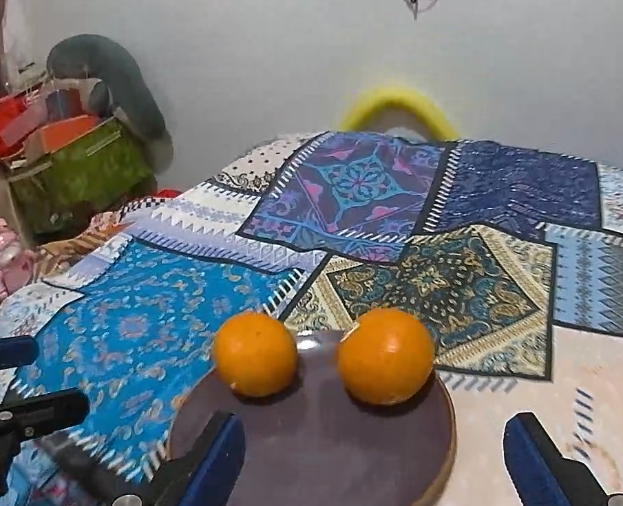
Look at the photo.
the plain round orange near (255, 354) camera range (cm) = 29
line length the plain round orange near (255, 354) to the point at (478, 215) (cm) = 28
camera distance the point at (267, 104) minus the point at (375, 211) (cm) = 89
distance between the point at (127, 41) and the point at (172, 205) (cm) = 128
camera-to-point at (478, 215) distance (cm) = 44
the point at (172, 205) depth estimate (cm) = 56
range to the point at (119, 165) (cm) = 150
larger camera distance the point at (127, 41) or the point at (266, 409) = point at (127, 41)
